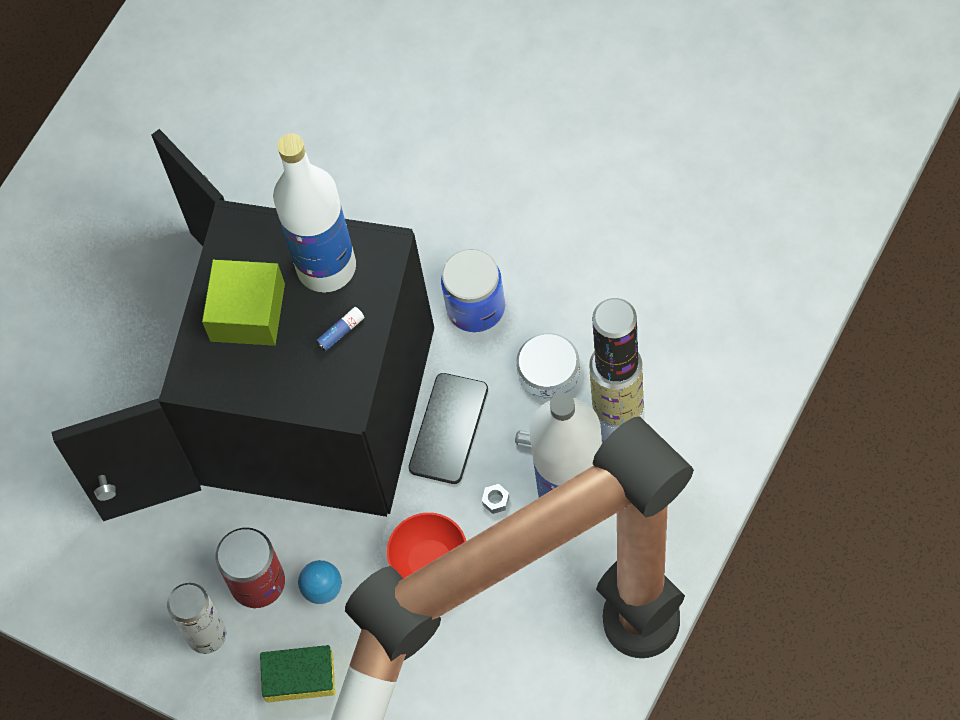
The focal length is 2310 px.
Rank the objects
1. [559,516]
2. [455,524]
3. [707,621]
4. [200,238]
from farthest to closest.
[707,621], [200,238], [455,524], [559,516]

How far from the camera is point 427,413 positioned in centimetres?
311.2

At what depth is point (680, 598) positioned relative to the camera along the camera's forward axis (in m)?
2.86

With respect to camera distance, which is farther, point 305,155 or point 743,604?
point 743,604

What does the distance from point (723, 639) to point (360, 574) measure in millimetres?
906

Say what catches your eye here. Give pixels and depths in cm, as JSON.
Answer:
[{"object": "can", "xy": [615, 339], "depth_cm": 273.7}, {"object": "box", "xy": [243, 302], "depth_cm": 283.4}]

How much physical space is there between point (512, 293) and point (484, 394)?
0.16 metres

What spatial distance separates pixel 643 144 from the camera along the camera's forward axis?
10.733 ft

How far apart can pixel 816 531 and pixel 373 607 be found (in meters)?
1.38

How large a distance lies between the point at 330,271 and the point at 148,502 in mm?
455

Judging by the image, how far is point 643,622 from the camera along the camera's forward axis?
2.83 metres

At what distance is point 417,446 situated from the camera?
309.3cm

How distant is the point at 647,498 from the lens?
247.4 centimetres

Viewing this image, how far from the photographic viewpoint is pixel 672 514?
303.4 centimetres

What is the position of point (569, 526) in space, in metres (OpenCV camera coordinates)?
(0.098, 0.182, 2.523)

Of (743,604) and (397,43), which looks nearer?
(397,43)

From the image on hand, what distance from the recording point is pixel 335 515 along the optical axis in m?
3.07

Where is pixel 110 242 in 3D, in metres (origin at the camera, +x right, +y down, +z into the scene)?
(-0.522, -0.166, 3.270)
